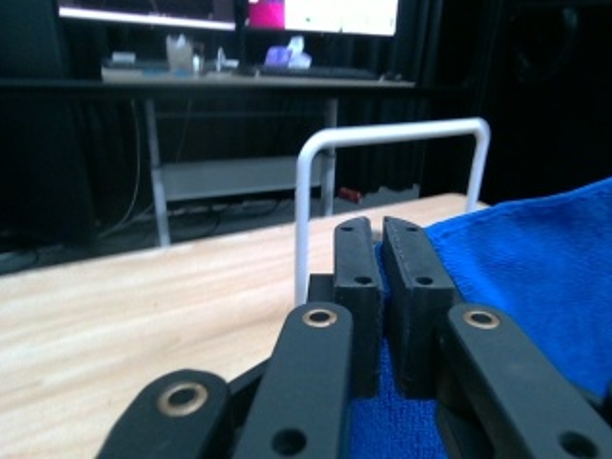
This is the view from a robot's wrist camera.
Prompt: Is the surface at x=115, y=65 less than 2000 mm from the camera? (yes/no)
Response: Yes.

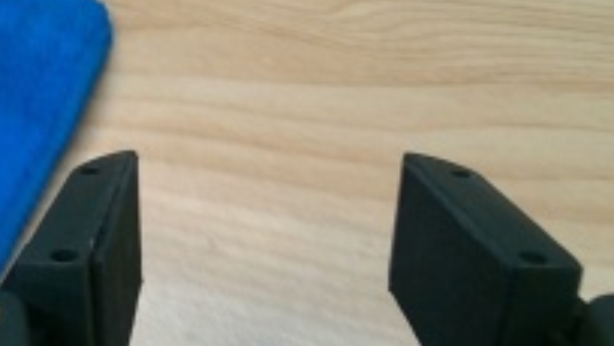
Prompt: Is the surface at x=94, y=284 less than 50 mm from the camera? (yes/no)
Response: No.

